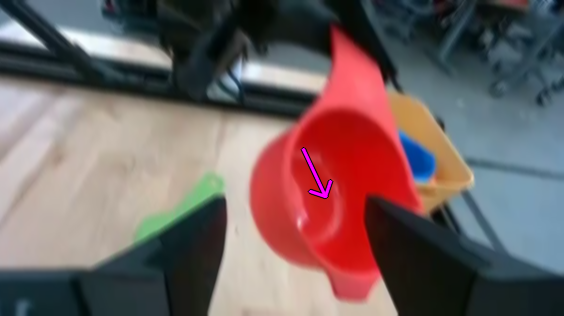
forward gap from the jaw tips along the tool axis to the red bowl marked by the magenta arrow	2.1 inches
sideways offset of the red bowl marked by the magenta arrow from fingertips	right 0.9 inches
